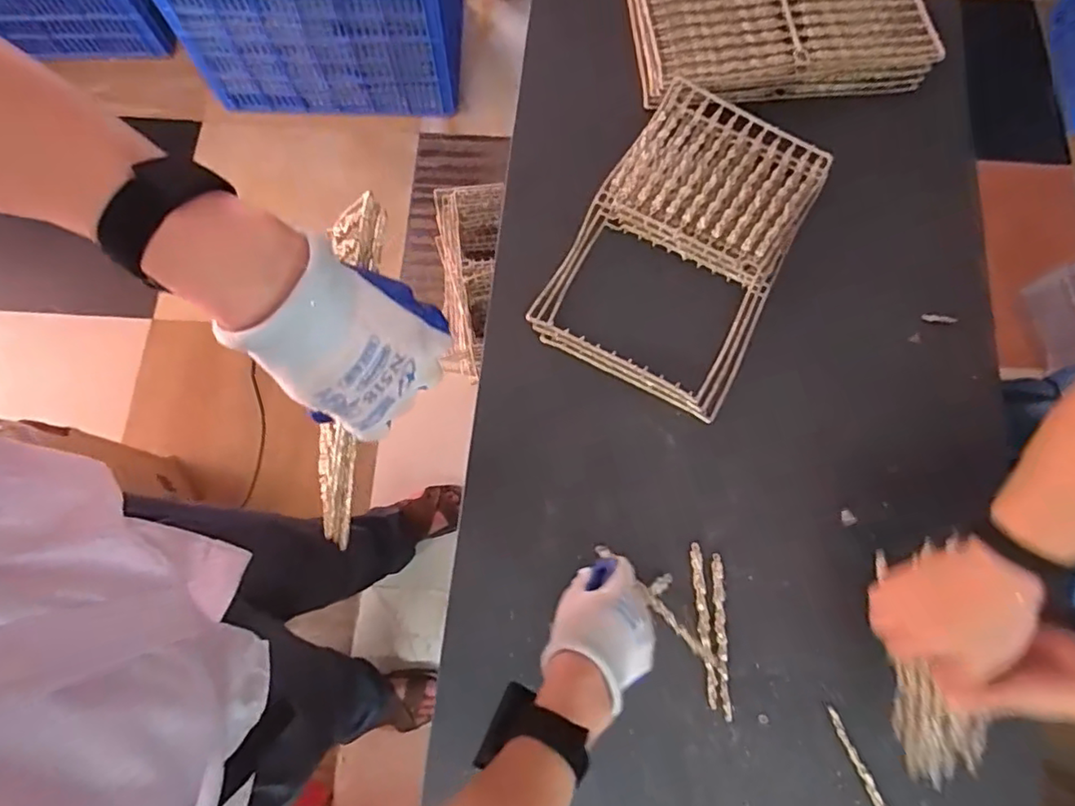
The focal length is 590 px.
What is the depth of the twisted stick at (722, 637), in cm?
60.9
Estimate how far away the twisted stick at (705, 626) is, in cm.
61.1
